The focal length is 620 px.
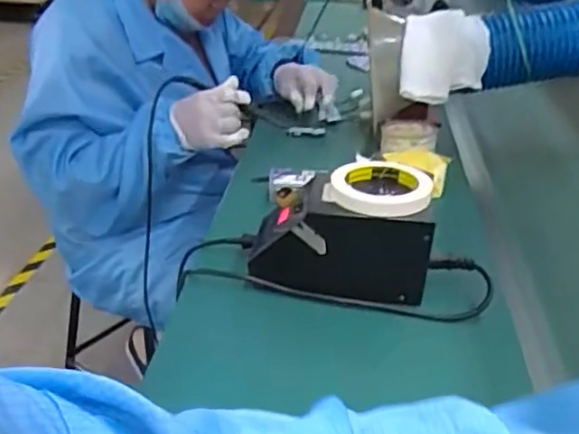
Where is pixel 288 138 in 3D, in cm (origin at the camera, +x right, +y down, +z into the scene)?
(-0.3, -13.3, 109.2)

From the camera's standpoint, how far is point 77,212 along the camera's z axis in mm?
1096

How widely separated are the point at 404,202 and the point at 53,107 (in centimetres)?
66.1

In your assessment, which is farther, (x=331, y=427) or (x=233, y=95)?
(x=233, y=95)

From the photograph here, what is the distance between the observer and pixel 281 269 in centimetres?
66.4

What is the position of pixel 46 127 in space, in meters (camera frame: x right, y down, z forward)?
(-0.396, -0.144, 1.013)

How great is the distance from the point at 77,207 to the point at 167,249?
0.569ft

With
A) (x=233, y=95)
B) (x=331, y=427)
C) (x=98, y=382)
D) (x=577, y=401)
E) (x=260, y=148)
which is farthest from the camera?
(x=260, y=148)

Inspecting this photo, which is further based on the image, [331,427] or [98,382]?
[331,427]

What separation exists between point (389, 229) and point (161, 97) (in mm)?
523

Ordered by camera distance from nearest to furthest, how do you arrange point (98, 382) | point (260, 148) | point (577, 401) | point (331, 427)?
point (98, 382), point (331, 427), point (577, 401), point (260, 148)

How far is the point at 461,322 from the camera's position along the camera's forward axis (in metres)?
0.65

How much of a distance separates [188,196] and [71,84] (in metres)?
0.28

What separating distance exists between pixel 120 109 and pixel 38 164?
169mm

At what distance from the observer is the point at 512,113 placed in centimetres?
104.9

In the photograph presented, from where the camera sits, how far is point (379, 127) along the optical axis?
3.428ft

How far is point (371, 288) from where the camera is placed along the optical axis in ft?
2.15

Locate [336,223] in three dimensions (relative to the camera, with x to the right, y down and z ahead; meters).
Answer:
(0.046, 0.007, 0.624)

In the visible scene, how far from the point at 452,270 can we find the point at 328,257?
0.455 ft

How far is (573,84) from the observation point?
4.745 feet

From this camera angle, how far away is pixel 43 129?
1.01 meters

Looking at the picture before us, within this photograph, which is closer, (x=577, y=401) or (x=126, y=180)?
(x=577, y=401)

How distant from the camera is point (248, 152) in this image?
1.10 meters
